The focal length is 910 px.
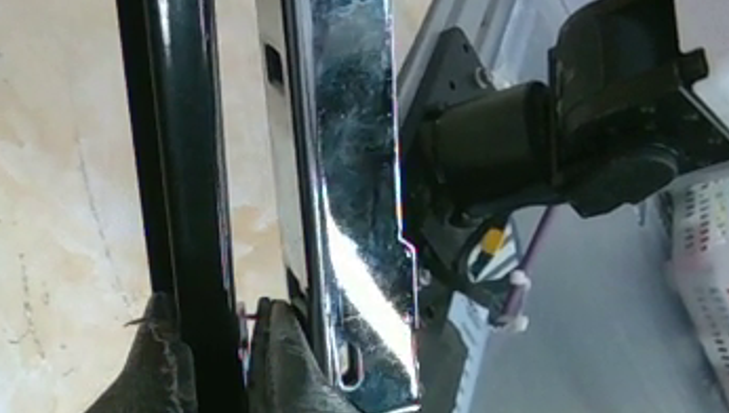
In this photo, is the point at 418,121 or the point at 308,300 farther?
the point at 418,121

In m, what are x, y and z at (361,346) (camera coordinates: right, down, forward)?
(-0.001, 0.021, 0.139)

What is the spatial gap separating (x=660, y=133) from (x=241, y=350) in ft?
1.060

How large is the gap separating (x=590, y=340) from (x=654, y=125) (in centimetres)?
28.3

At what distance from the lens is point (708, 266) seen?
813 mm

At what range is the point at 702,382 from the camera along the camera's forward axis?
0.873 m

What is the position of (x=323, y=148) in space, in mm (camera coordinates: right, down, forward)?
(-6, -8, 127)

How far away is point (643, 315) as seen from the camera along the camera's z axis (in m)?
0.771

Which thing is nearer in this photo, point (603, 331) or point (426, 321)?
point (426, 321)

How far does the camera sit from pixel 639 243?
2.615ft

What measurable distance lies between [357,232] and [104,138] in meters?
0.195

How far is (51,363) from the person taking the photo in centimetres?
26.7

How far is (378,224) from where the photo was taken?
13.5cm

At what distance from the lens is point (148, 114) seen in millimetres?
105

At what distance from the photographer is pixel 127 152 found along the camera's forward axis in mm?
314

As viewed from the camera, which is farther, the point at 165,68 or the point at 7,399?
the point at 7,399
